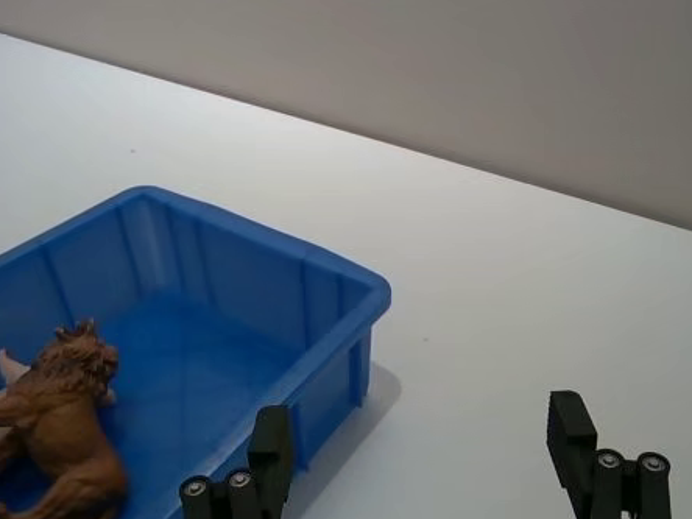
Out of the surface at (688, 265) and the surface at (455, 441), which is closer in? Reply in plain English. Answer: Of the surface at (688, 265) and the surface at (455, 441), the one in front from the camera's view is the surface at (455, 441).
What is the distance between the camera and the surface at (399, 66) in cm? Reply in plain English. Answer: The camera is separated from the surface at (399, 66) by 54.2 cm.
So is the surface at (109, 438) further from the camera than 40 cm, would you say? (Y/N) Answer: N.
